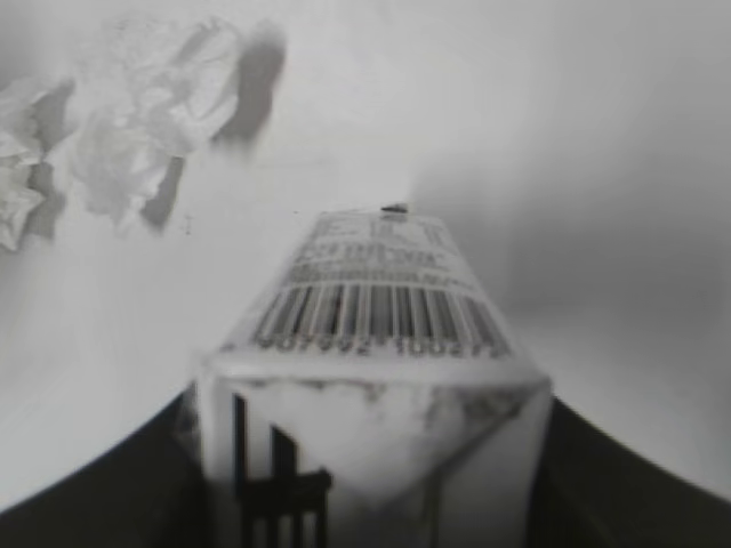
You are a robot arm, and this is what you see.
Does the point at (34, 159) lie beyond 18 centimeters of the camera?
Yes
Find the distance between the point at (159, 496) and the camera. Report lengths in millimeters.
64 millimeters
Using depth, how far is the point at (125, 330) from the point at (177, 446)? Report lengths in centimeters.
21.7 centimeters
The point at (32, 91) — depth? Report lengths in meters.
0.237 meters
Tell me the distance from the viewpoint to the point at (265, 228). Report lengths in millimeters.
243 millimeters
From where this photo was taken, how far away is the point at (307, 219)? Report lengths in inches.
9.4 inches
